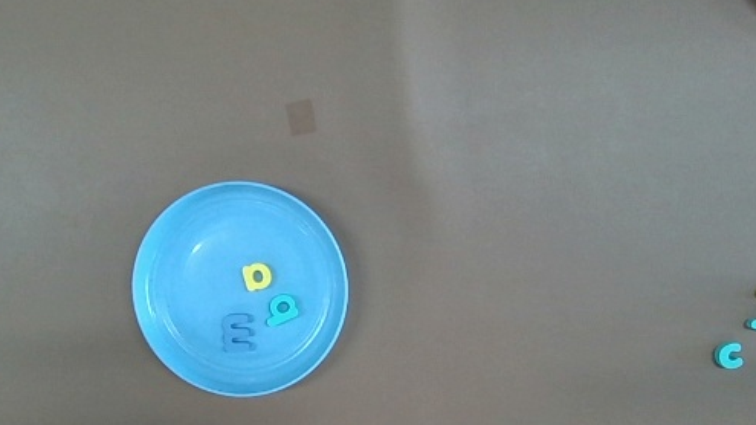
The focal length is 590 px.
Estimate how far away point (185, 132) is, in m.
0.55
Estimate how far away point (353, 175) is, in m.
0.55
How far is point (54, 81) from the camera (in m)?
0.54
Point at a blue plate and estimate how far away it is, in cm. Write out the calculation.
Pixel: (240, 274)
Edge pixels: (133, 289), (347, 289)
Span in the image = 347 − 133 = 214 px
Real span ≈ 19.6 cm
Depth = focal length × real span ÷ span in the image = 590 × 19.6 ÷ 214 = 54.0 cm
